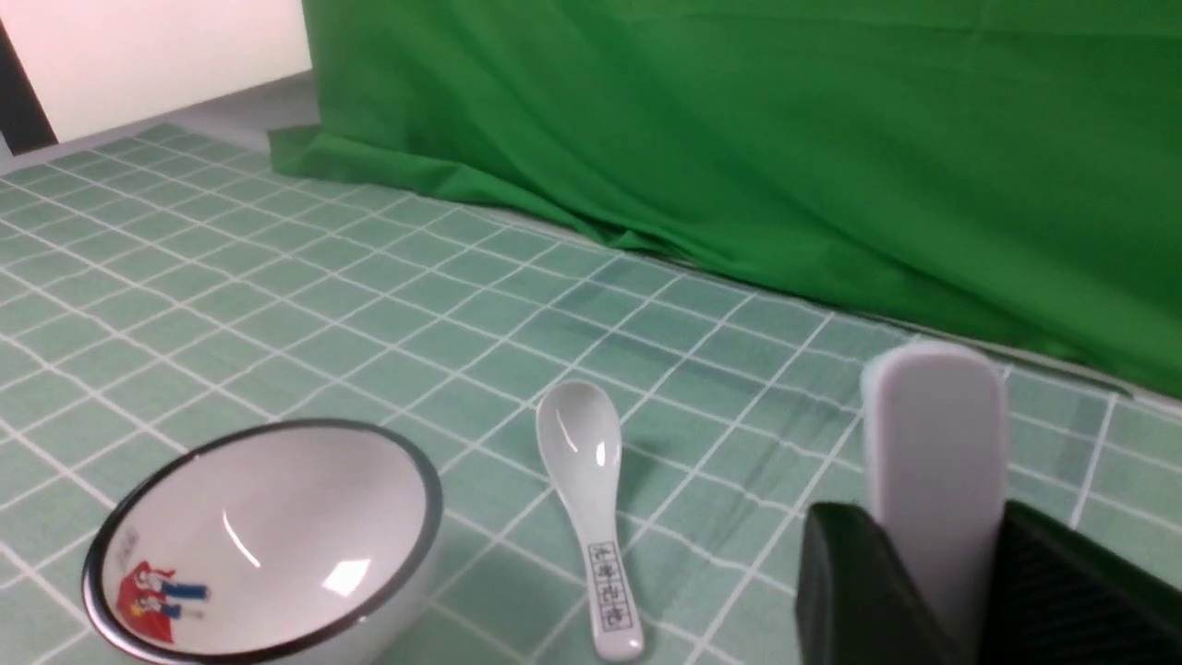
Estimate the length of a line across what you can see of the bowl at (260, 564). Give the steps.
Physical size ≈ 11.4 cm
Edge pixels: (93, 542), (435, 542)
Size in the image = 435 − 93 = 342 px
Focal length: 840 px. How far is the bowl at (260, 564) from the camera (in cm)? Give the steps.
Distance = focal length × physical size ÷ size in the image = 840 × 11.4 ÷ 342 = 28.0 cm
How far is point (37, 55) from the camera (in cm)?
78.4
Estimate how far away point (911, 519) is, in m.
0.105
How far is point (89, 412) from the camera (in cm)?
42.4
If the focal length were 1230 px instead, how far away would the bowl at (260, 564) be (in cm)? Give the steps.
Distance = focal length × physical size ÷ size in the image = 1230 × 11.4 ÷ 342 = 41.0 cm
